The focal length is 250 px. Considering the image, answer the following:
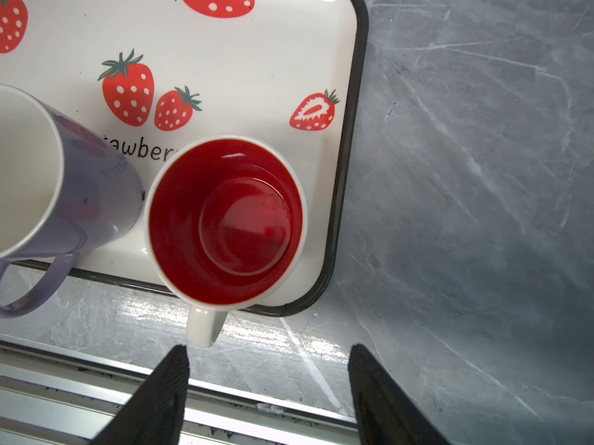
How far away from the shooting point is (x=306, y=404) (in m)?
0.205

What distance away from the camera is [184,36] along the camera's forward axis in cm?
21.0

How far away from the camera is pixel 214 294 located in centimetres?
13.8

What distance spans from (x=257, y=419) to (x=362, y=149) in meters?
0.229

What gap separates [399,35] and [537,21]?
0.391 ft

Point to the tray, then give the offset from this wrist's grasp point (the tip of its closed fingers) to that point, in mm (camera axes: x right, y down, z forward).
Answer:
(233, 58), offset (-46, -184, 117)

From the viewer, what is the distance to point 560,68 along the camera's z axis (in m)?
0.235

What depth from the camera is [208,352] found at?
7.93 inches

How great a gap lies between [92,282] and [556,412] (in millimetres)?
383

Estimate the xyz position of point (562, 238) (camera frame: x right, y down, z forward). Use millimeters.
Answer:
(214, 12, 227)

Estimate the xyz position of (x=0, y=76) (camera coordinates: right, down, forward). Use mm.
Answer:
(-268, -124, 196)

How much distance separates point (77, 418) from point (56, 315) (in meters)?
0.081

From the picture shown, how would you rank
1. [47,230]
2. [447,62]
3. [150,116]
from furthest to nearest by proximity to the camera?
[447,62] → [150,116] → [47,230]

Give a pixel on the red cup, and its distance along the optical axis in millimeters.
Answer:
(225,220), 195 millimeters

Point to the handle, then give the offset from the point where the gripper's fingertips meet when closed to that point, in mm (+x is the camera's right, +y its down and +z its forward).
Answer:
[204,327], offset (-42, 7, 42)

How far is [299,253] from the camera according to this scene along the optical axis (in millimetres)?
128

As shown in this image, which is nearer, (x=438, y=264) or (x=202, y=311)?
(x=202, y=311)

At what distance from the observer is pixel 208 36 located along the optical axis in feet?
0.695

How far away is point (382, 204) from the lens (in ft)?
0.714

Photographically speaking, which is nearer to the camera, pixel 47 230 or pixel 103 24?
pixel 47 230
